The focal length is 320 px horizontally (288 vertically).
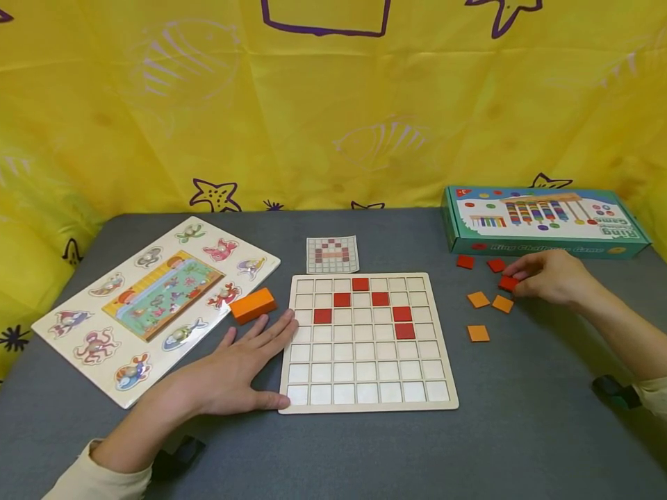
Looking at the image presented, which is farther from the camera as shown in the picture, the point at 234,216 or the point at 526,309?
the point at 234,216

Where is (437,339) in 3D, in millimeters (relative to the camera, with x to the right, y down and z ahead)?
(148, 142, 453)

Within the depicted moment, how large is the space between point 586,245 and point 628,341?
0.239 meters

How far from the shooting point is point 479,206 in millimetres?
564

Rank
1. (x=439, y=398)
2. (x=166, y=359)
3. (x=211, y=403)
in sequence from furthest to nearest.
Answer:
(x=166, y=359), (x=439, y=398), (x=211, y=403)

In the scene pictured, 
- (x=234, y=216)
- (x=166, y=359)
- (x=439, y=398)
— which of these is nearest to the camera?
(x=439, y=398)

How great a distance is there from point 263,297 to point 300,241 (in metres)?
0.146

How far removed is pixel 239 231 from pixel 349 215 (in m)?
0.212

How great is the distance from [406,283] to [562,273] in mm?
214

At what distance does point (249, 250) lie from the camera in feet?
1.888

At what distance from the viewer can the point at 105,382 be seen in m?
0.436

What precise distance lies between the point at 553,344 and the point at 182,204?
2.225 feet

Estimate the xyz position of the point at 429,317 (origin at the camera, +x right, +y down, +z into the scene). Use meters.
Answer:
(0.143, 0.112, 0.477)

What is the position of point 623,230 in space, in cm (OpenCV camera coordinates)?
(48.6, -3.6, 51.5)

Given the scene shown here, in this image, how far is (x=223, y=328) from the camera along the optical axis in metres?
0.481

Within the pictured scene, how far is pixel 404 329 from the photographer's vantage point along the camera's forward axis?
0.465 meters

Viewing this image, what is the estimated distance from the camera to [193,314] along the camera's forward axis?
19.48 inches

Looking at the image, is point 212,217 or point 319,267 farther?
point 212,217

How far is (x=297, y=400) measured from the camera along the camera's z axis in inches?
16.11

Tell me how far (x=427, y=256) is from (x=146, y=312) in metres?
0.459

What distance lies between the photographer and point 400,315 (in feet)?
1.580

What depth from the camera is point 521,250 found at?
0.532 m

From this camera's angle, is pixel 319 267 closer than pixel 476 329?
No
